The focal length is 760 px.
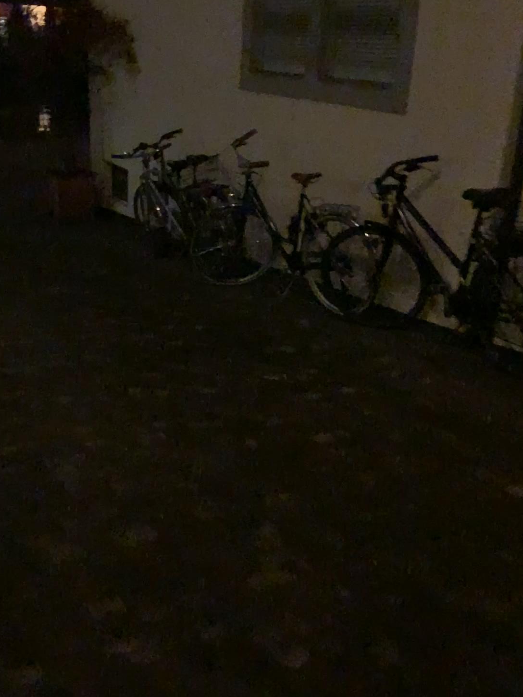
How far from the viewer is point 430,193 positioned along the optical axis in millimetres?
4545

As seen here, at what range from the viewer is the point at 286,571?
2251mm

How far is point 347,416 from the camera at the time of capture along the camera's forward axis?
3.44m

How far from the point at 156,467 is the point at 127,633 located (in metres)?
0.97

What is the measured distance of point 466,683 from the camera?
1813 millimetres

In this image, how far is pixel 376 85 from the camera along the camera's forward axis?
15.5ft

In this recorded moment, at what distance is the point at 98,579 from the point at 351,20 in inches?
152

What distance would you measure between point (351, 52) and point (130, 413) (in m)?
2.82

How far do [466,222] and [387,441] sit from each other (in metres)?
1.75

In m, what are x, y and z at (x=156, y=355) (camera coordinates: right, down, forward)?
(-0.58, 0.04, 4.17)

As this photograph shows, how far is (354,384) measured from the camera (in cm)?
386

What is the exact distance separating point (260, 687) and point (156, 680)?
248 mm

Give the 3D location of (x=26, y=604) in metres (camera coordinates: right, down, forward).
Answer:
(-0.63, 0.69, 2.04)

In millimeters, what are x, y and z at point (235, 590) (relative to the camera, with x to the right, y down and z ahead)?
(-73, 687, 2154)

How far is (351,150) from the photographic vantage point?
5.00 m

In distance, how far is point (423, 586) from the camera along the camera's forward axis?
2198mm

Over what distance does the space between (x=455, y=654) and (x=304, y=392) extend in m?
1.91

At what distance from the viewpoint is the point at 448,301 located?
14.9 ft
